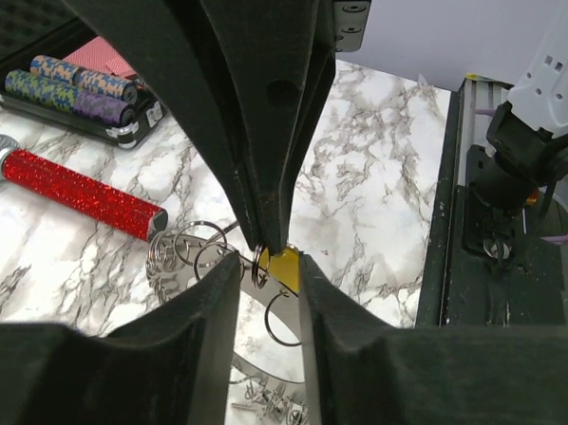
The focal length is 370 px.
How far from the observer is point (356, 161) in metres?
0.508

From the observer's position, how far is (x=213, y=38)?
0.084m

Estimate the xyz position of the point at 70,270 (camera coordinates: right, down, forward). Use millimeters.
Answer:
(-212, 58, 366)

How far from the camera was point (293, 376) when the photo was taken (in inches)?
12.77

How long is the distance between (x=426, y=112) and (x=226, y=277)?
0.576 meters

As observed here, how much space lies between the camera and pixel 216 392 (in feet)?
0.302

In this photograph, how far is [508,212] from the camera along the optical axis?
0.457 meters

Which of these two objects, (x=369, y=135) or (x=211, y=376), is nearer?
(x=211, y=376)

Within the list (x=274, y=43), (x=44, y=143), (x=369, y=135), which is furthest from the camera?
(x=369, y=135)

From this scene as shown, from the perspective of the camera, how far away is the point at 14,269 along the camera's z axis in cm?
36.1

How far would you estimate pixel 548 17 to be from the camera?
22.58 inches

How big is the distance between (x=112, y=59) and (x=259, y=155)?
0.562 m

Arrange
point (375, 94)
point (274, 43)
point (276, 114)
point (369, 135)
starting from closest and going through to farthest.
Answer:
1. point (274, 43)
2. point (276, 114)
3. point (369, 135)
4. point (375, 94)

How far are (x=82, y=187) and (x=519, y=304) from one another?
477mm

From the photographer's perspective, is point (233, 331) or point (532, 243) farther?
point (532, 243)

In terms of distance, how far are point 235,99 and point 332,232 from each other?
33.7 centimetres

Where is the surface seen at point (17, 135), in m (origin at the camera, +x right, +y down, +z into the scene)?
(-0.345, -0.100, 0.479)

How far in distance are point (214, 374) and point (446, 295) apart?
36.4 cm

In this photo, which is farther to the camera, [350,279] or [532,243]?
[532,243]

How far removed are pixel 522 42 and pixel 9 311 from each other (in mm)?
791

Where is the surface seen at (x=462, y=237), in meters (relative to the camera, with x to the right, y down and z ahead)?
(0.213, 0.030, 0.441)

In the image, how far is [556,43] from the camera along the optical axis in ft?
1.002

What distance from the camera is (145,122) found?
1.574ft
